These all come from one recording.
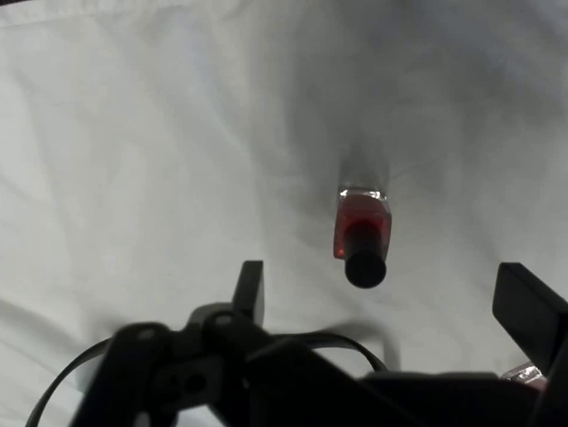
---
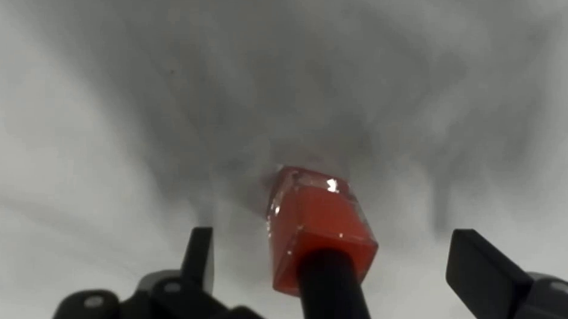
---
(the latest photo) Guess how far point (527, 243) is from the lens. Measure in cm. The camera is 19 centimetres from point (527, 243).
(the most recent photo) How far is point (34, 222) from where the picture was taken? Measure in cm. 17 centimetres, roughly.
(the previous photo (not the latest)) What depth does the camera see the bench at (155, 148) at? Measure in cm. I'd estimate 26 centimetres.
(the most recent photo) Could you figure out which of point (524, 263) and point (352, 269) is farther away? Point (524, 263).
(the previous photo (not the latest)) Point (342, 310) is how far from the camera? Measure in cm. Estimated at 27 centimetres.
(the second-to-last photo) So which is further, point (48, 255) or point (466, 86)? My answer is point (48, 255).
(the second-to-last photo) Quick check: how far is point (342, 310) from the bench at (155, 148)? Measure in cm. 15 centimetres
